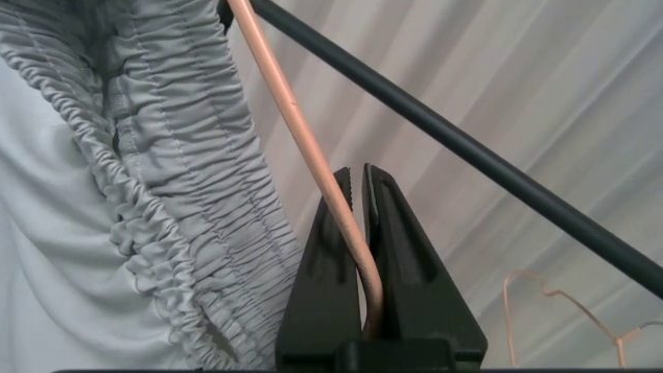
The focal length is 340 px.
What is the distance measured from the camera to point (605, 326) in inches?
33.45

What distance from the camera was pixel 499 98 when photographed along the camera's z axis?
32.71 inches

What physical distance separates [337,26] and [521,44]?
18.91 inches

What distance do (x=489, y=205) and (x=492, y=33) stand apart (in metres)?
0.430

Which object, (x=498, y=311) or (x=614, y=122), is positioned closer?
(x=614, y=122)

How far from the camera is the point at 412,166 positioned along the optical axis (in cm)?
98.3

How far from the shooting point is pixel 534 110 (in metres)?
0.803

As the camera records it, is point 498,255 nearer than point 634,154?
No

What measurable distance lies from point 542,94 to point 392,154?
0.400 metres

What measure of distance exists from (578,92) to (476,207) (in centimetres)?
35.6

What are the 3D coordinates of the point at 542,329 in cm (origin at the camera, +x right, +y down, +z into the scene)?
(57.8, 39.2, 92.3)

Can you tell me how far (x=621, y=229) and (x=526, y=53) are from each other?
1.520ft

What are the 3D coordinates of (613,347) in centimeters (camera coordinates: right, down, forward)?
(71.4, 40.8, 85.4)

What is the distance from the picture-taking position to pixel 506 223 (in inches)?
35.45

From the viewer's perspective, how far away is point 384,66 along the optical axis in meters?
0.934

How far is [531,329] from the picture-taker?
93.4 centimetres

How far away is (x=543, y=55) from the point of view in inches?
30.24

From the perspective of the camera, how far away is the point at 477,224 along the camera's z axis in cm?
93.8

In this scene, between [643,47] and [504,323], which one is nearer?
[643,47]

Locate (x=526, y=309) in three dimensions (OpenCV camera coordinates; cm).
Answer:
(53.8, 34.0, 93.0)

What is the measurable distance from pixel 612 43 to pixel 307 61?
755 millimetres
